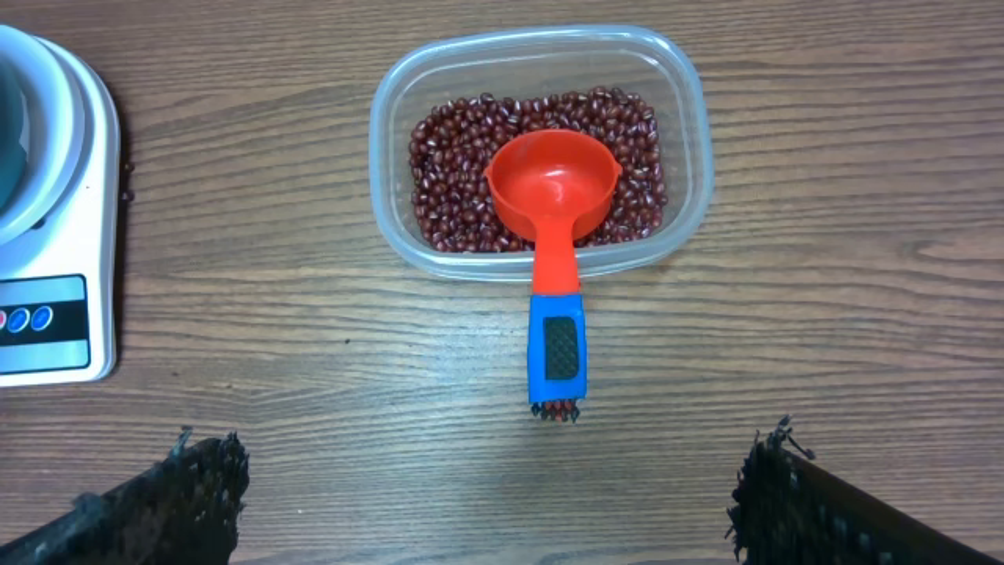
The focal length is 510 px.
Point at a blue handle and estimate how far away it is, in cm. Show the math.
Position in the image: (556, 350)
Opposite edges: (556, 297), (556, 399)
Size in the image = 399 - 297 = 102 px
Real size: about 4.2 cm
Distance from the camera = focal length * real size / size in the image = 510 * 4.2 / 102 = 21.0 cm
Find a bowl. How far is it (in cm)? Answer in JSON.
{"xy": [538, 61], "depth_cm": 25.5}
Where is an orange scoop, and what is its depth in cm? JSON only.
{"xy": [552, 171], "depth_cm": 28.4}
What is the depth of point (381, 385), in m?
0.298
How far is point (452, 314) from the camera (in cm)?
30.1
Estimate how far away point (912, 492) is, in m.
0.271
